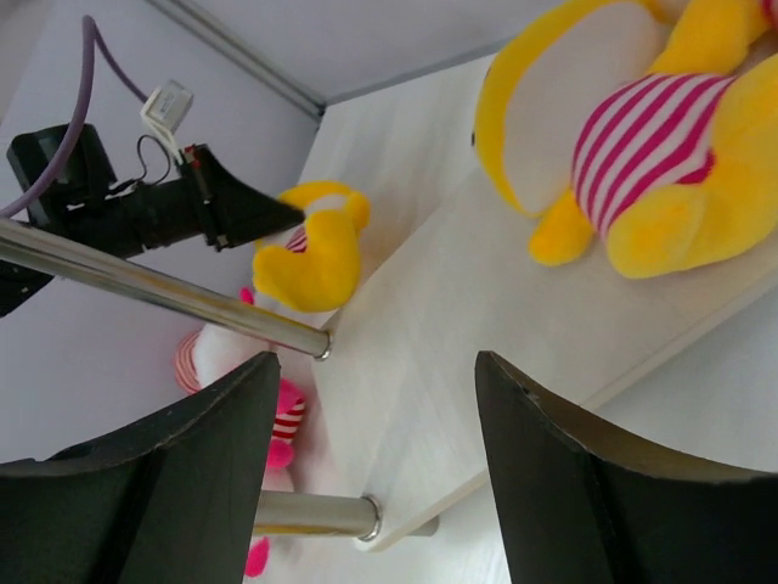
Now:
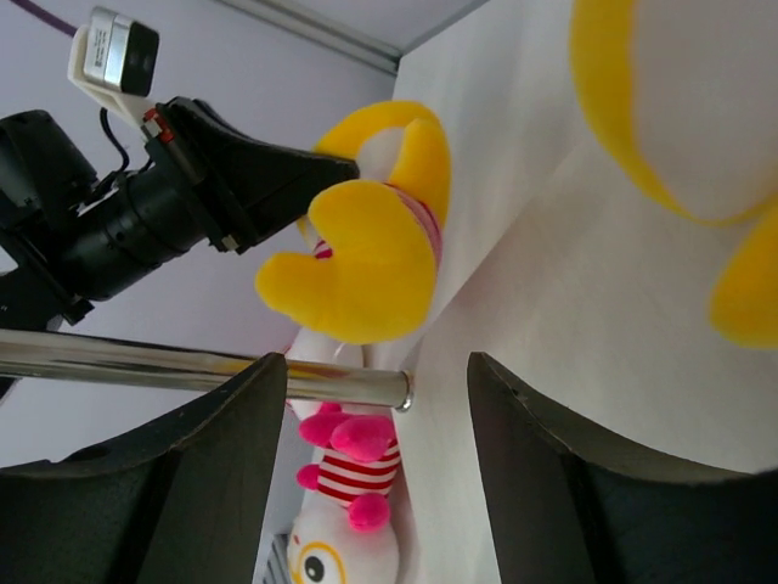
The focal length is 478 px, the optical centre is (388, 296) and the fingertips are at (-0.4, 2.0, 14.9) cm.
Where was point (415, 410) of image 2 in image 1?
[331, 358]
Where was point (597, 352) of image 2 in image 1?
[469, 295]
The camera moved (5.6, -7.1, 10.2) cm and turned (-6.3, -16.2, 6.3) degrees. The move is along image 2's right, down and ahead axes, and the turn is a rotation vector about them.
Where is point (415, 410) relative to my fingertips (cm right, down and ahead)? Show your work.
Same point in image 1: (331, 358)
Lens distortion: small
Corrected for the turn = (331, 358) rotated by (6.3, 16.2, -6.3) degrees = (471, 304)
Parallax in y = 304 − 410 = -106 px
Pixels from centre = 304 − 296 = 8 px
Depth = (focal length × move down − pixels from centre × move ahead) / parallax = (478 × (-7.1) − 8 × 10.2) / (-106) = (-3393.8 − 81.6) / (-106) = -3475.4 / (-106) = 32.8 cm
Right of the camera = (x − centre x) × depth / focal length = (415 − 388) × 32.8 / 478 = 1.9 cm
Down from the camera = (y − centre y) × depth / focal length = (410 − 296) × 32.8 / 478 = 7.8 cm
Offset = (right, down, depth) − fingertips = (1.9, 7.8, 32.8) − (-0.4, 2.0, 14.9) = (2.3, 5.8, 17.9) cm
If I closed now, would that point be between the fingertips? no
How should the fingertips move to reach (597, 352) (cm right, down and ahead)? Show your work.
Same point in image 1: (469, 295)
Lens distortion: small
Corrected for the turn = (469, 295) rotated by (6.3, 16.2, -6.3) degrees = (617, 221)
Parallax in y = 221 − 352 = -131 px
Pixels from centre = 221 − 296 = -75 px
Depth = (focal length × move down − pixels from centre × move ahead) / parallax = (478 × (-7.1) − (-75) × 10.2) / (-131) = (-3393.8 − (-765)) / (-131) = -2628.8 / (-131) = 20.1 cm
Right of the camera = (x − centre x) × depth / focal length = (597 − 388) × 20.1 / 478 = 8.8 cm
Down from the camera = (y − centre y) × depth / focal length = (352 − 296) × 20.1 / 478 = 2.4 cm
Offset = (right, down, depth) − fingertips = (8.8, 2.4, 20.1) − (-0.4, 2.0, 14.9) = (9.2, 0.4, 5.2) cm
If I closed now, would that point be between the fingertips? no
